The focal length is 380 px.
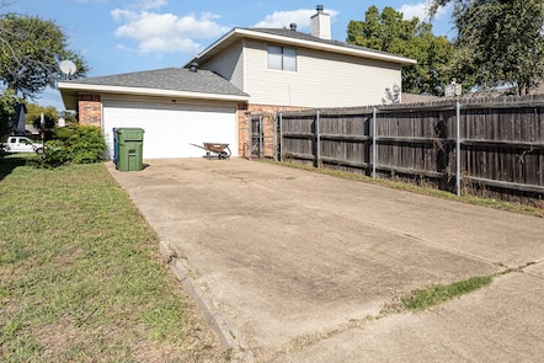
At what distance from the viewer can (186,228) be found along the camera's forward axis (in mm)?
5423

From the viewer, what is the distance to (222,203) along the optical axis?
7.16 m

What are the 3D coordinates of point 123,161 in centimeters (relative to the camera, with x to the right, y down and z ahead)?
(-450, -65, 1223)

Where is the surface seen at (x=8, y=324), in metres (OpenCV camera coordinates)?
(-1.79, 0.97, 2.92)

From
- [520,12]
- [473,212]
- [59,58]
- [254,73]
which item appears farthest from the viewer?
[59,58]

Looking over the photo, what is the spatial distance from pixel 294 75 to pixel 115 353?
56.2 ft

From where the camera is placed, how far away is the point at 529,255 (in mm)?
4049

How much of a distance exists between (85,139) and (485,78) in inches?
626

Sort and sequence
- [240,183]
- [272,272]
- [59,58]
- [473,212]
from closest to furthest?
1. [272,272]
2. [473,212]
3. [240,183]
4. [59,58]

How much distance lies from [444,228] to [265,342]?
12.1ft

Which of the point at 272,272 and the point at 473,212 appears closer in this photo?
the point at 272,272

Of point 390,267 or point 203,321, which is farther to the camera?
point 390,267

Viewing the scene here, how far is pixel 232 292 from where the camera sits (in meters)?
3.35

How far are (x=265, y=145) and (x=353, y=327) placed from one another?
1390 centimetres

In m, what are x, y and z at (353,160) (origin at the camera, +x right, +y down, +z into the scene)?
(2.44, -0.63, 11.01)

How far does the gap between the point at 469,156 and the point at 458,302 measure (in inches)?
211

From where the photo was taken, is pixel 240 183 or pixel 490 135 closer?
pixel 490 135

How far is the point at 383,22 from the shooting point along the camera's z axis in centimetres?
3240

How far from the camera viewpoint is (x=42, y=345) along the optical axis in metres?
2.65

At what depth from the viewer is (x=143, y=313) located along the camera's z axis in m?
3.00

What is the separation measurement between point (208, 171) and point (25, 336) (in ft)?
31.0

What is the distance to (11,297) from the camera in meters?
3.37

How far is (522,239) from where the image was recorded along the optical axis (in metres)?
4.65
